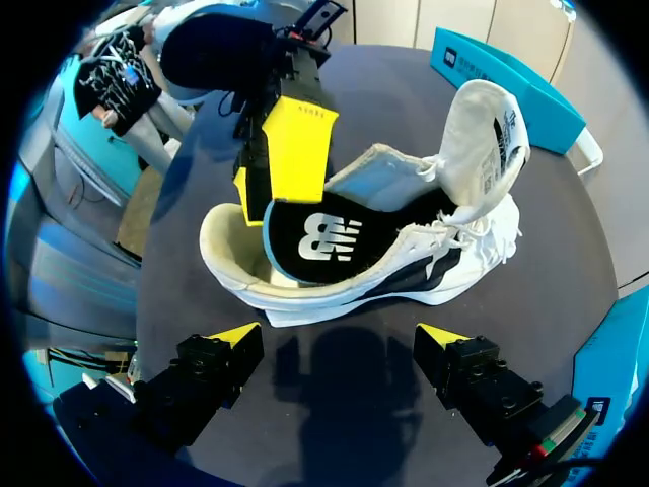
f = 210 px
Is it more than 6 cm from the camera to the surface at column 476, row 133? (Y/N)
Y
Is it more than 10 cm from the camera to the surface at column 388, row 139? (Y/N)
Y
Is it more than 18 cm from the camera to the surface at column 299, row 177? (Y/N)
N
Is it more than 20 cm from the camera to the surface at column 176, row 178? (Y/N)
Y
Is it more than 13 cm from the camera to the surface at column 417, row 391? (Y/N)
Y
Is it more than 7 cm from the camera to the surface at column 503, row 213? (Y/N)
Y
